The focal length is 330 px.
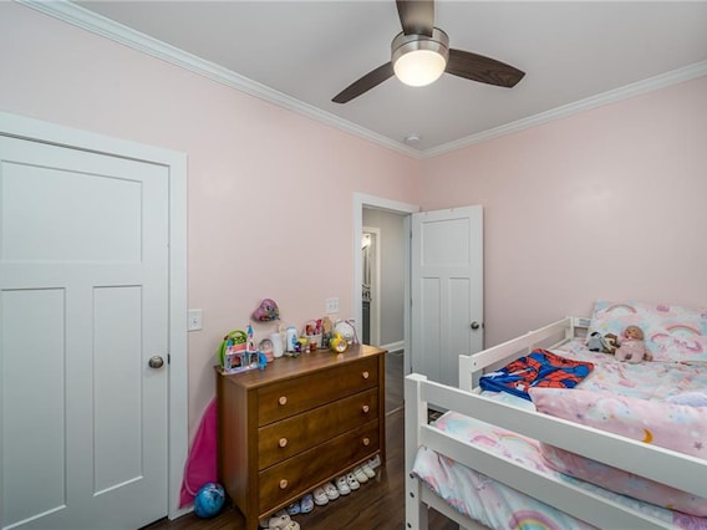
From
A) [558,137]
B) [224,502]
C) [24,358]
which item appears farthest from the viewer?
[558,137]

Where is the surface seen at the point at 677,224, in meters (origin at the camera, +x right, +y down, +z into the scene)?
(2.07, -0.26, 1.97)

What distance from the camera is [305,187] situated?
8.07 feet

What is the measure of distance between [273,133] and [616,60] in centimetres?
217

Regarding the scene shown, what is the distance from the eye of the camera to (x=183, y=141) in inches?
75.6

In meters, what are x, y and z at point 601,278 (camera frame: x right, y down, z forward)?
(1.79, 0.09, 2.26)

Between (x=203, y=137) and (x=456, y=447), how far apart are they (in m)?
2.06

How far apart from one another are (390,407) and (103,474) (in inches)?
86.8

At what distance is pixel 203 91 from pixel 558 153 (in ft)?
8.35

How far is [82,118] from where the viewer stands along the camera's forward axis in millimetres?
1630

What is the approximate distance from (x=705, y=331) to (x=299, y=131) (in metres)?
2.86

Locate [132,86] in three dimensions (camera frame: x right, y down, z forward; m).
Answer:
(-1.15, -0.93, 1.76)

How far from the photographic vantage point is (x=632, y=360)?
1.82 meters

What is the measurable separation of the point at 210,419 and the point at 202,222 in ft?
3.84

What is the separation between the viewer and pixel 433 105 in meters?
2.39

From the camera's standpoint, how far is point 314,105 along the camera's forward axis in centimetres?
244

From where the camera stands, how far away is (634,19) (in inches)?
60.1

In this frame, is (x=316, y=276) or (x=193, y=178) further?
(x=316, y=276)

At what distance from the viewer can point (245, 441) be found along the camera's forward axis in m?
1.65

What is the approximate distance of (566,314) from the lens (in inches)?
95.3

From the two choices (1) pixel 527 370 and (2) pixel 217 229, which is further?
(2) pixel 217 229

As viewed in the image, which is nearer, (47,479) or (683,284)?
(47,479)

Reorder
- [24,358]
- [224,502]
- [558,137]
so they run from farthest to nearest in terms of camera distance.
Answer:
1. [558,137]
2. [224,502]
3. [24,358]
